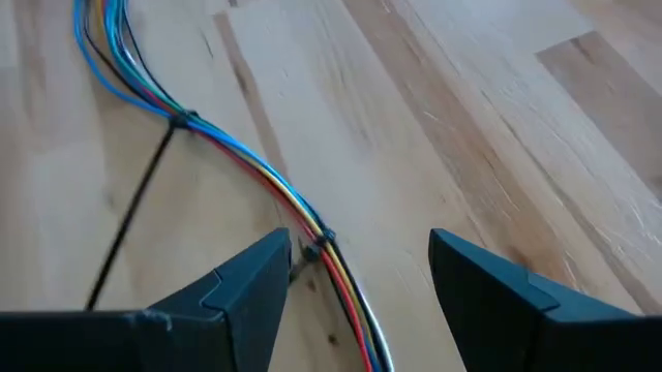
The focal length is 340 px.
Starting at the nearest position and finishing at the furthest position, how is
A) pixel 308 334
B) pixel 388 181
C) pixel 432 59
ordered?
pixel 308 334, pixel 388 181, pixel 432 59

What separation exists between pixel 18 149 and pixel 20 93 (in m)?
0.044

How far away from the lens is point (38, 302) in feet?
0.561

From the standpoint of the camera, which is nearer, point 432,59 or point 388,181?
point 388,181

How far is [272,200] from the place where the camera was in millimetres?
183

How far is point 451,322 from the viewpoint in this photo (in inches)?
3.55

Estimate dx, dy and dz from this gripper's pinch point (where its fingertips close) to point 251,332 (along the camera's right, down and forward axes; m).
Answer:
(-0.027, 0.011, -0.041)

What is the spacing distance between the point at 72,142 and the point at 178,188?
79 mm

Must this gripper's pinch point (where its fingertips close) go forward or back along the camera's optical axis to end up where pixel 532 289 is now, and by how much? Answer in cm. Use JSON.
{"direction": "back", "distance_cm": 4.3}

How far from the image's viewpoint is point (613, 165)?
178 mm

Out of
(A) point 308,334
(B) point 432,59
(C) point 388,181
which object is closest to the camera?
(A) point 308,334

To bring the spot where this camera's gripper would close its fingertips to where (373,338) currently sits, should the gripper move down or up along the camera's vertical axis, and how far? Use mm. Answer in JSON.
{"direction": "down", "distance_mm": 52}

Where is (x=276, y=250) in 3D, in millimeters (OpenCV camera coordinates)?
(-14, 16, 84)

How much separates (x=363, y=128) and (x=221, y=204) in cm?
9.1

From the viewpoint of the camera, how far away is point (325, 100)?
20.3cm

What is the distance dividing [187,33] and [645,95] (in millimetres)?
288

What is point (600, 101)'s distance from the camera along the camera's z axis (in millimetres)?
192

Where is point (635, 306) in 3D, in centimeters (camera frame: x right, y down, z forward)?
(14.1, 5.5, 15.4)

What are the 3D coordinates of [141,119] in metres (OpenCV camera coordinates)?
(-0.118, -0.042, 0.207)

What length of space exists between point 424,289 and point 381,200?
49 mm

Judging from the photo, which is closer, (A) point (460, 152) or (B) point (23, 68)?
(A) point (460, 152)

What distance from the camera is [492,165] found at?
0.598 ft

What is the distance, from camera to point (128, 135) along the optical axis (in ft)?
0.668

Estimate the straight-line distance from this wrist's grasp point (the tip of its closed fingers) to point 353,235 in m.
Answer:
0.065

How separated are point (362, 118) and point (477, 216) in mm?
83

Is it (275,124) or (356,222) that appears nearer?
(356,222)

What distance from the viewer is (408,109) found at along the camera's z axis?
0.649 ft
